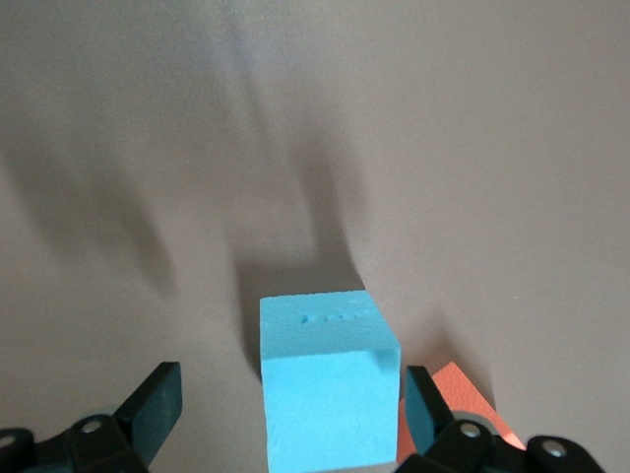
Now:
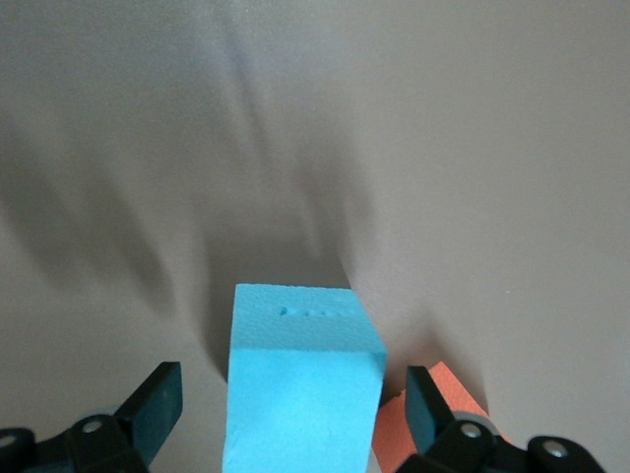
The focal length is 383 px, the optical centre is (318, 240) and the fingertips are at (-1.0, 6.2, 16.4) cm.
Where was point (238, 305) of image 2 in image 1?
[264, 319]
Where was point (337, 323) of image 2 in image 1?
[353, 325]
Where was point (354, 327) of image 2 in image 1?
[370, 327]
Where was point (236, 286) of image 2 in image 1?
[260, 300]
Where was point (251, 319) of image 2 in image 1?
[276, 331]
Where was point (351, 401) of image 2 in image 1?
[371, 393]
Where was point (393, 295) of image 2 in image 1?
[408, 299]
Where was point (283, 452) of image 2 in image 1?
[319, 446]
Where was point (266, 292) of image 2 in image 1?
[287, 303]
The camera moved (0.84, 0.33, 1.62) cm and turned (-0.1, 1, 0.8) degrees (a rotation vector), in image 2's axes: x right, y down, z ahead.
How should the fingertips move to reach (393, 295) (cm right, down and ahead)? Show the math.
Match in image 1: (408, 299)
Lens distortion: small
Corrected for the turn = (408, 299) rotated by (0.1, -1, -0.8) degrees = (402, 297)
Shift in x = 402 − 393 = 9 px, too small to triangulate
Depth ≈ 20.3 cm
Right of the camera = (x − centre x) × depth ÷ focal length = (393 − 318) × 20.3 ÷ 383 = 4.0 cm
Down from the camera = (y − centre y) × depth ÷ focal length = (295 − 240) × 20.3 ÷ 383 = 2.9 cm
From the fingertips = (right, down, depth) − fingertips = (4.0, 2.9, 20.3) − (-1.0, 6.2, 16.4) = (5.0, -3.3, 3.9) cm
Between the fingers? no
